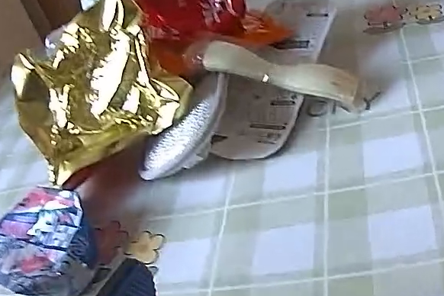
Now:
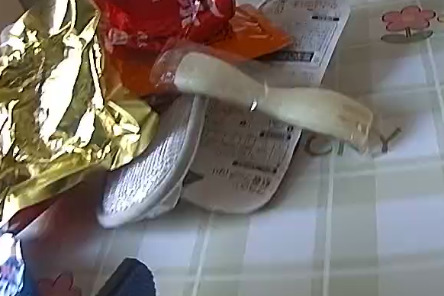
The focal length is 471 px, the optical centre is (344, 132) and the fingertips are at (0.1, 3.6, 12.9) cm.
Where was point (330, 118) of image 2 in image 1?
[325, 84]
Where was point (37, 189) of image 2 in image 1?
[90, 154]
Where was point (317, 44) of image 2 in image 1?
[312, 34]
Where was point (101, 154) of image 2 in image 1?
[144, 122]
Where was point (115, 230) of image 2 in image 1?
[156, 182]
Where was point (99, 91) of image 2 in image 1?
[144, 71]
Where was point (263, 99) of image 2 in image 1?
[272, 74]
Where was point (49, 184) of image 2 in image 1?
[100, 149]
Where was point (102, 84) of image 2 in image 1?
[147, 66]
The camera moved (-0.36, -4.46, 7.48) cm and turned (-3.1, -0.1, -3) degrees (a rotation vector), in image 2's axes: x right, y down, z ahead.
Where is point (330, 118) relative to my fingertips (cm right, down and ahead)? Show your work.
Match in image 1: (325, 84)
Lens distortion: small
Corrected for the turn = (325, 84) rotated by (3.1, 0.1, 3) degrees = (329, 57)
Disparity in y = 57 - 118 = -61 px
Pixels from centre = 57 - 132 = -75 px
Depth = (focal length * move down - pixels from centre * move ahead) / disparity = (471 * (-4.46) - (-75) * 7.48) / (-61) = (-2100.66 - (-561)) / (-61) = -1539.66 / (-61) = 25.2 cm
Right of the camera = (x - centre x) * depth / focal length = (330 - 344) * 25.2 / 471 = -0.7 cm
Down from the camera = (y - centre y) * depth / focal length = (118 - 132) * 25.2 / 471 = -0.7 cm
Offset = (right, down, depth) - fingertips = (-0.7, -0.7, 25.2) - (0.1, 3.6, 12.9) = (-0.8, -4.3, 12.3) cm
If I closed now, would that point be between the fingertips? no
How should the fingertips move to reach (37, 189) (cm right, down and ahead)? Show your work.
Match in image 1: (90, 154)
Lens distortion: too large to triangulate
Estimated depth: about 23.7 cm
Right of the camera: about -18.4 cm
Down from the camera: about 3.4 cm
Offset = (right, down, depth) - fingertips = (-18.4, 3.4, 23.7) - (0.1, 3.6, 12.9) = (-18.5, -0.2, 10.8) cm
If I closed now, would that point be between the fingertips? no
